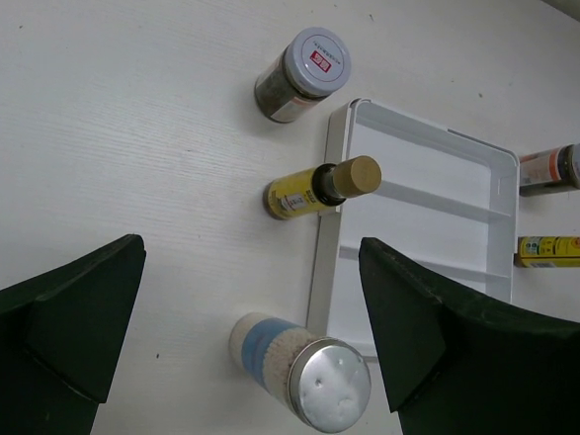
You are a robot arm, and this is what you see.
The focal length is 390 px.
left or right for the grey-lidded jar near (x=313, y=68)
Going by the photo, right.
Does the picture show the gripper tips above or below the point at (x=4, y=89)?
The gripper tips appear below the point at (x=4, y=89) in the picture.
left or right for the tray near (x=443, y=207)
Going by the photo, right.
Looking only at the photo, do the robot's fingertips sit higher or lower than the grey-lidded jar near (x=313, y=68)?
In the photo, the robot's fingertips appear lower than the grey-lidded jar near (x=313, y=68).
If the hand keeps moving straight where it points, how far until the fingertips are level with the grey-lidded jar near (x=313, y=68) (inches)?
9.0 in more.
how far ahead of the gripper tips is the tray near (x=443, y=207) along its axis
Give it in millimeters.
228 mm from the fingertips.
